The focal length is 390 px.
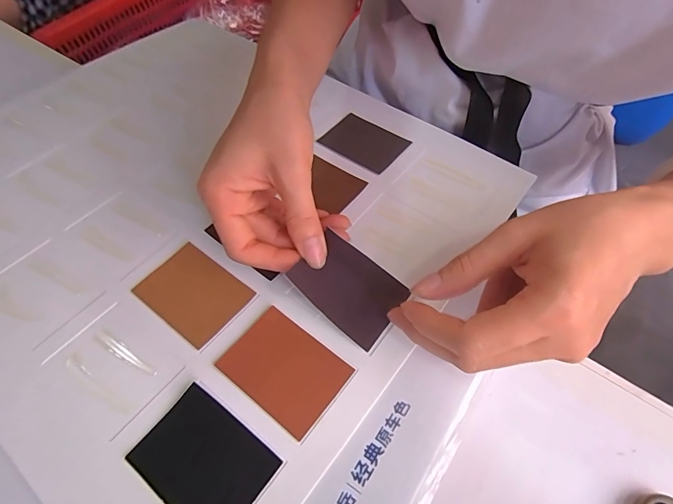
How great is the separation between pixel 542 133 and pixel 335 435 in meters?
0.294

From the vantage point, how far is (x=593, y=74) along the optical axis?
233 millimetres

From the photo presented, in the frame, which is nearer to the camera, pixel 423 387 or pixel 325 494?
pixel 325 494

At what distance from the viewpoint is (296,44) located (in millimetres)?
261

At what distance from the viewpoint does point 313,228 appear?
0.243m

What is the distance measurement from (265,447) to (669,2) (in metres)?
0.305

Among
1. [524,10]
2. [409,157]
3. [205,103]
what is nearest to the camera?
[524,10]

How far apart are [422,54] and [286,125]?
173mm

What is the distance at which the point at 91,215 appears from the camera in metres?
0.316

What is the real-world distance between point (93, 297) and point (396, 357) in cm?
20.2

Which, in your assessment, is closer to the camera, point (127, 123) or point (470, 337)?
point (470, 337)

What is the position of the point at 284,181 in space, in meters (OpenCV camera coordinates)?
(-0.029, -0.041, 0.234)

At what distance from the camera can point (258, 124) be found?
0.232 metres

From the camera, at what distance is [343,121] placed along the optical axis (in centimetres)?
35.1

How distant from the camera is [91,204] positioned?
12.66 inches

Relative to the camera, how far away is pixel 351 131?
0.343m

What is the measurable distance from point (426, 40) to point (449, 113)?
65 mm

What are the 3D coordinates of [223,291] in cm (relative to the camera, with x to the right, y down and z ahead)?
(-7.2, 2.6, 26.6)

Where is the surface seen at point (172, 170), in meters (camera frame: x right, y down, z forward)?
(-0.132, -0.067, 0.337)

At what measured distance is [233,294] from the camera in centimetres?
26.4

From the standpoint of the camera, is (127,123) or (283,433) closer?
(283,433)

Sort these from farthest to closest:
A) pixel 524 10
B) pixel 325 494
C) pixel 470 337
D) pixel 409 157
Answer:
1. pixel 409 157
2. pixel 524 10
3. pixel 325 494
4. pixel 470 337

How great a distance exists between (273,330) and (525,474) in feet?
0.561
